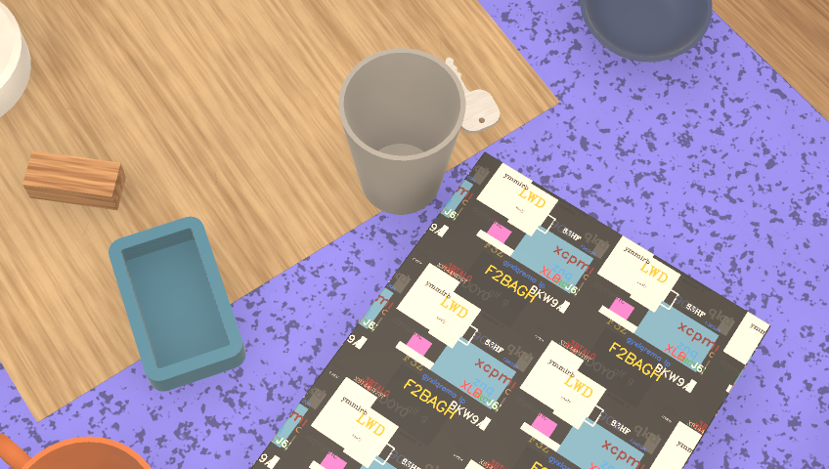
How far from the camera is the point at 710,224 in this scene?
3.008 ft

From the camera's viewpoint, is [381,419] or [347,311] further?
[347,311]

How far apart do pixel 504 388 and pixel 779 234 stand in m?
0.223

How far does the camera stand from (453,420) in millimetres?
806

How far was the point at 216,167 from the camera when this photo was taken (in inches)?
36.44

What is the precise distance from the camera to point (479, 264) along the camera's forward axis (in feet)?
2.767

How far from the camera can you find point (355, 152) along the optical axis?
2.773ft

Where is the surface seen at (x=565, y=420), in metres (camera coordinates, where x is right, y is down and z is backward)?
(0.084, 0.104, -0.807)

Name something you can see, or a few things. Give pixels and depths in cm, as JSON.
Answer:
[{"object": "key", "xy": [476, 106], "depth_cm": 94.2}, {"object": "block", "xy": [74, 180], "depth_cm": 89.8}]

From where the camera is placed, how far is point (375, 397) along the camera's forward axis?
81.1 cm

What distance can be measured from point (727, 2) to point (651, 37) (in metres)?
1.082

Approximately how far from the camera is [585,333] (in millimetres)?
828

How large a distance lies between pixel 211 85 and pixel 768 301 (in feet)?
1.252

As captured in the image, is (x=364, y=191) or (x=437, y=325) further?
(x=364, y=191)

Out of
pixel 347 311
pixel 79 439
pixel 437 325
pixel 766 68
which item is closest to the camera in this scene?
pixel 79 439

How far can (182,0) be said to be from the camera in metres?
0.974

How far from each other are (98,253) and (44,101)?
0.379ft

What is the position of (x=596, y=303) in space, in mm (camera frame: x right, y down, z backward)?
(105, 40, -835)
